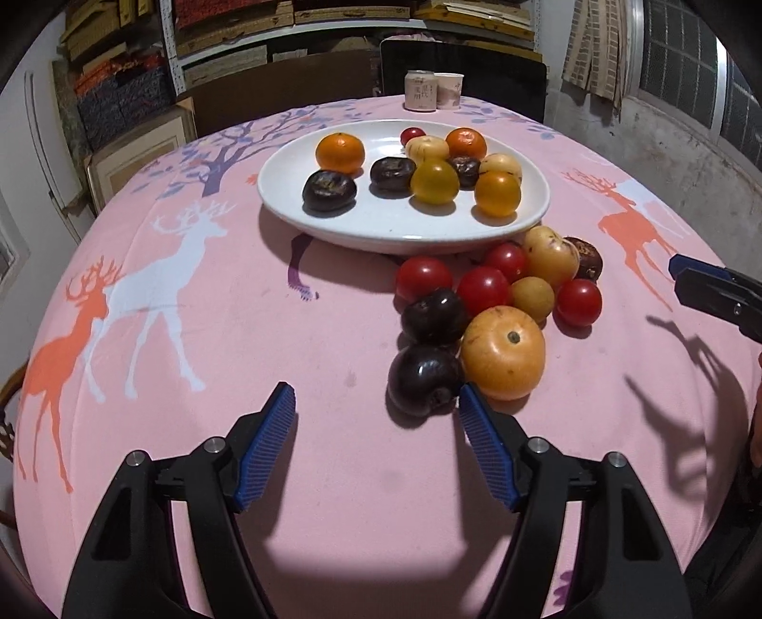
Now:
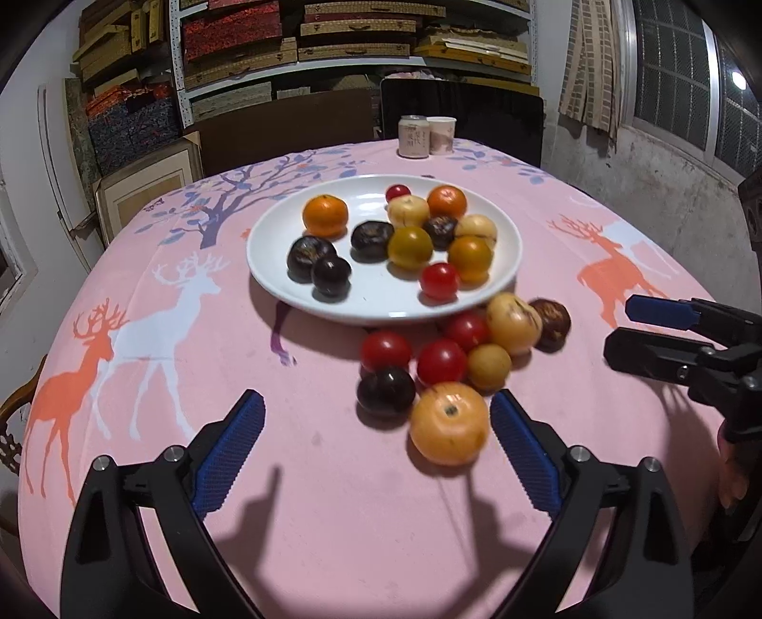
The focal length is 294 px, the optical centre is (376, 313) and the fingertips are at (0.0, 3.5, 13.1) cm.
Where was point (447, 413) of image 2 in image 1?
[508, 338]
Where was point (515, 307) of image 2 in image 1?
[555, 239]
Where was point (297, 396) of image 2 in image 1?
[323, 332]
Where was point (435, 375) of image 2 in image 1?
[479, 305]
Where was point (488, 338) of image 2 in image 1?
[528, 270]
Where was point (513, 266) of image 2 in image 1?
[543, 202]
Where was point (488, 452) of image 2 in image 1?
[539, 389]
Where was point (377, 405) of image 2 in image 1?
[423, 334]
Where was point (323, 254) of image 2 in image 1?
[342, 186]
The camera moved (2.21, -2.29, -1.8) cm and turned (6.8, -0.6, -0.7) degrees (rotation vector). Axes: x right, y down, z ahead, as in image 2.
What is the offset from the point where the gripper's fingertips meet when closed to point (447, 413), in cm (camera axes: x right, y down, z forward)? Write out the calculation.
Same point in image 1: (508, 338)
Lens distortion: small
With the camera's turn undone = (508, 338) rotated by (-6.8, 0.6, 0.7) degrees = (514, 376)
Disparity in x = 514 - 447 = 67 px
Pixels from centre = 514 - 376 = 138 px
Depth = (focal length * move right - pixels from centre * move ahead) / disparity = (294 * 2.21 - 138 * (-1.8)) / 67 = (649.74 - (-248.4)) / 67 = 898.14 / 67 = 13.4 cm
Right of the camera ~ 3.5 cm
Down from the camera ~ 4.8 cm
From the fingertips = (right, down, depth) - fingertips = (3.5, 4.8, 13.4) - (0.0, 3.5, 13.1) = (3.5, 1.3, 0.3) cm
If I closed now, would that point be between the fingertips? maybe
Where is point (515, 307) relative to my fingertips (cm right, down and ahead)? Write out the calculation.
Same point in image 1: (555, 239)
Lens distortion: too large to triangulate
Depth ~ 17.3 cm
Right of the camera ~ 8.9 cm
Down from the camera ~ -0.4 cm
From the fingertips = (right, down, depth) - fingertips = (8.9, -0.4, 17.3) - (0.0, 3.5, 13.1) = (8.9, -3.9, 4.2) cm
If I closed now, would that point be between the fingertips? no
